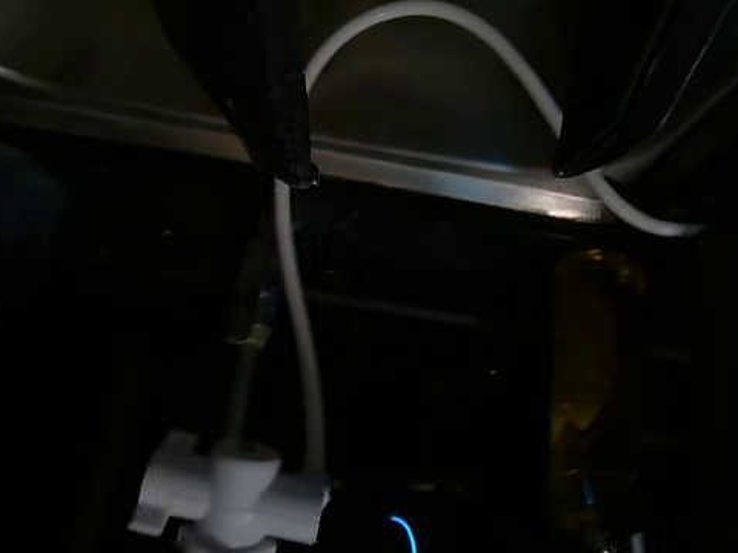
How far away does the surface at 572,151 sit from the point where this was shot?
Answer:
Maybe 10.2 cm.
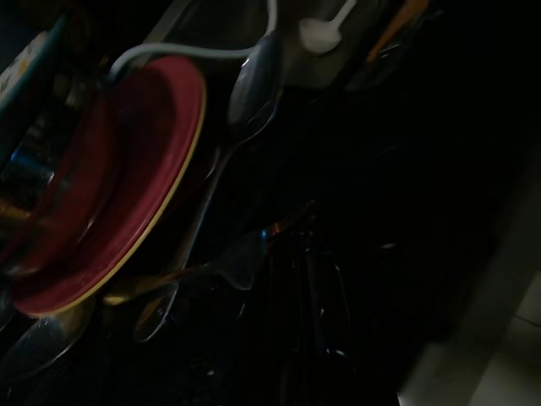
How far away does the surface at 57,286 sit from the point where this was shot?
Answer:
Maybe 19.6 cm.
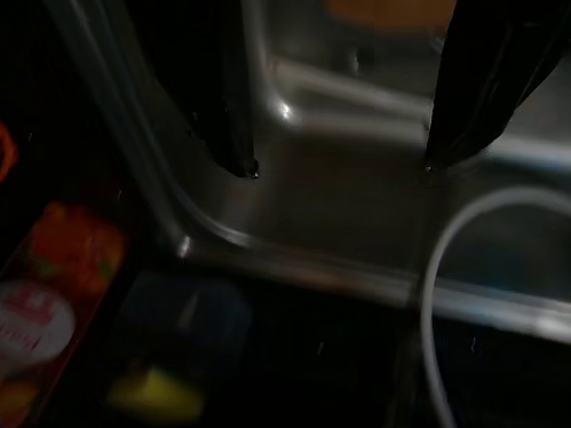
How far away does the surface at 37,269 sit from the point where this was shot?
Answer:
Maybe 40.8 cm.
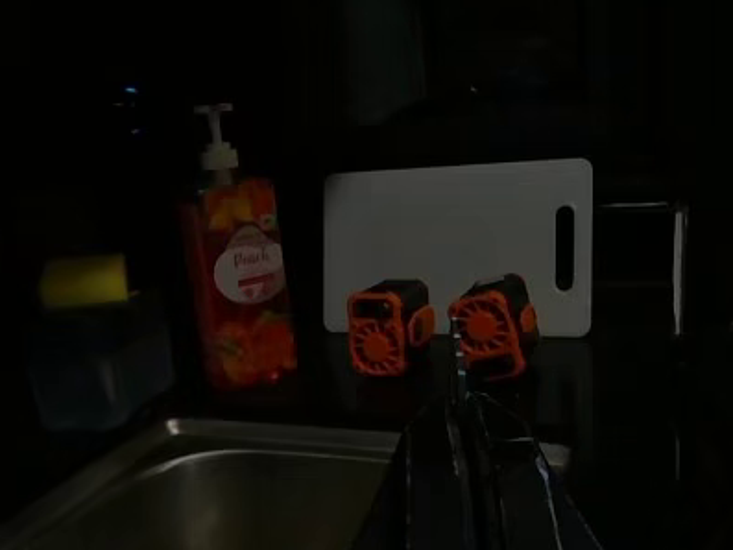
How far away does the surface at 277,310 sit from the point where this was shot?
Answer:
Maybe 74.9 cm.
